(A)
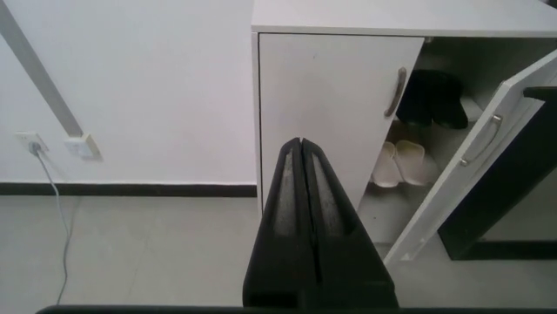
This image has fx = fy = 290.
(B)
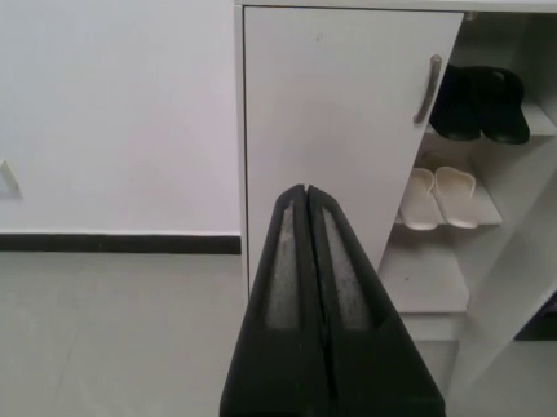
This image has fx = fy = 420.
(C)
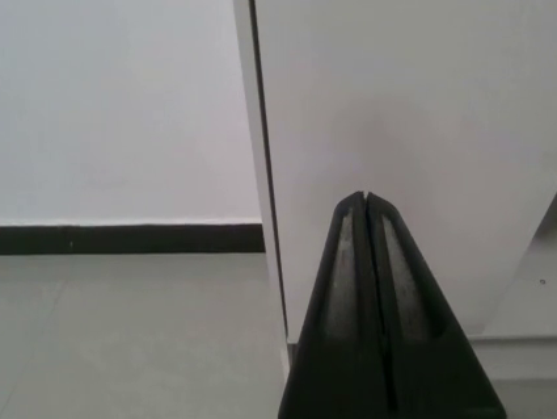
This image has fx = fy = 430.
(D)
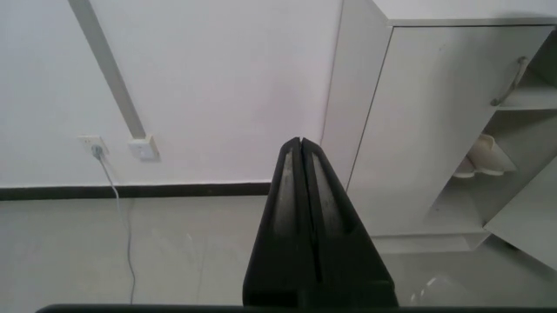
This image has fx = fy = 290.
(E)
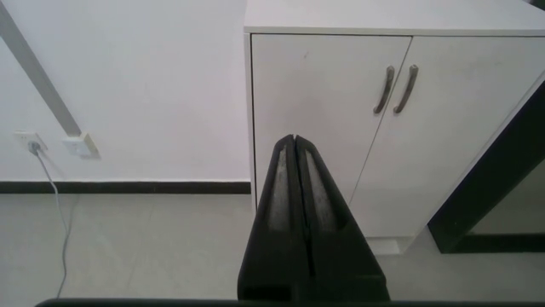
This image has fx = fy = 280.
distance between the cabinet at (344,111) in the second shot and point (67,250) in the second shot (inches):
37
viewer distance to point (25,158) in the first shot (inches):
39
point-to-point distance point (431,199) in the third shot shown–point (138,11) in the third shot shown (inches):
17
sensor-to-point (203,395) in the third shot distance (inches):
25
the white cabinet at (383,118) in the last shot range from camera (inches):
21
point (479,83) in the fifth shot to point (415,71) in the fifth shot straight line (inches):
5
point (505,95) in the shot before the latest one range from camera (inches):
20
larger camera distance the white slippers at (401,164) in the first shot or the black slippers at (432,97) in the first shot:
white slippers
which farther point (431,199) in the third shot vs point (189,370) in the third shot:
point (189,370) in the third shot
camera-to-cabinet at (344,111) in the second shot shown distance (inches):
22
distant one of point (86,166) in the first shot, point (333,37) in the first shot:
point (86,166) in the first shot
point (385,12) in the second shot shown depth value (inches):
18
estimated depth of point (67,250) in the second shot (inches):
46
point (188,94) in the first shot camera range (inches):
32
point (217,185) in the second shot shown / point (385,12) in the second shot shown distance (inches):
25
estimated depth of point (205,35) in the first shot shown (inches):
27
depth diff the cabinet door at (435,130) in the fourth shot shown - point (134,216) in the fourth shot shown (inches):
-21
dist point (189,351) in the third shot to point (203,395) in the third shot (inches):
3
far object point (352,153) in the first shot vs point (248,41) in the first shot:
point (248,41) in the first shot
